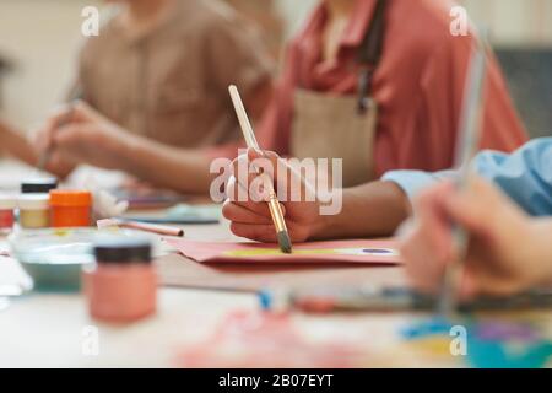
width of the paintbrush seen at (465, 170)?
Answer:
0.8 centimetres
width of the paint jar seen at (122, 281)?
Answer:
4.8 centimetres
wondering how long the jar lid seen at (123, 251) is
Answer:
3.6 centimetres
